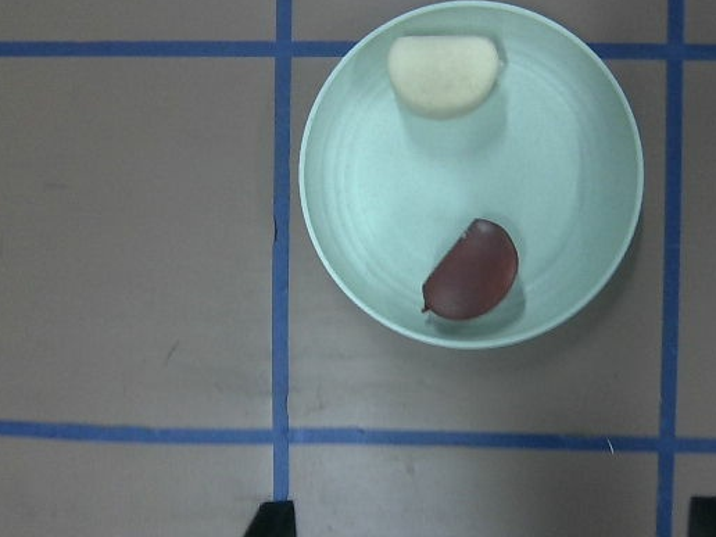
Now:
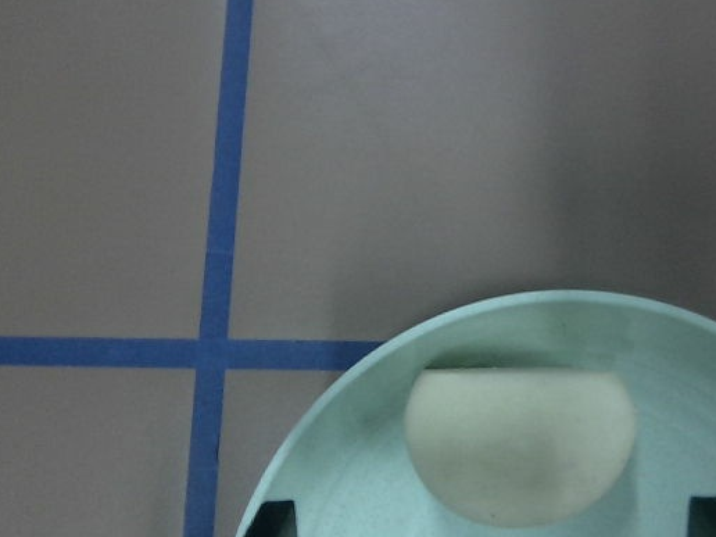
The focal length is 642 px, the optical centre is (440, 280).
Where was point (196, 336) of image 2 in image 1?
[274, 39]
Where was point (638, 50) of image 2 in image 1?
out of view
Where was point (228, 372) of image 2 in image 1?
[293, 59]
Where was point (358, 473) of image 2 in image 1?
[364, 106]
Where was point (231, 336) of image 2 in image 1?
[293, 39]
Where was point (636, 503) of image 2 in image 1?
[507, 121]
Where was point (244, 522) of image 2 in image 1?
[309, 121]
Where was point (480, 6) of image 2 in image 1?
out of view
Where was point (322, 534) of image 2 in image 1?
[347, 136]
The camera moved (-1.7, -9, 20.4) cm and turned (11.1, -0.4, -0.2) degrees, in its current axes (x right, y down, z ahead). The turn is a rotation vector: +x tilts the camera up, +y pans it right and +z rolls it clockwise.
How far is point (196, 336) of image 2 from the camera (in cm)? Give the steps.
In image 1: (274, 39)
Lens distortion: small
Without the rotation = (274, 39) rotated by (-11.1, 0.4, 0.2) degrees = (288, 173)
Parallax in y = 173 − 336 = -163 px
Pixels from centre = 173 − 280 = -107 px
Depth = (focal length × move down − pixels from centre × move ahead) / parallax = (642 × (-9) − (-107) × 20.4) / (-163) = (-5778 − (-2182.8)) / (-163) = -3595.2 / (-163) = 22.1 cm
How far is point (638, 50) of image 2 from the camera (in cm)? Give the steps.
In image 1: out of view, so can't triangulate
Estimated depth ≈ 22.7 cm
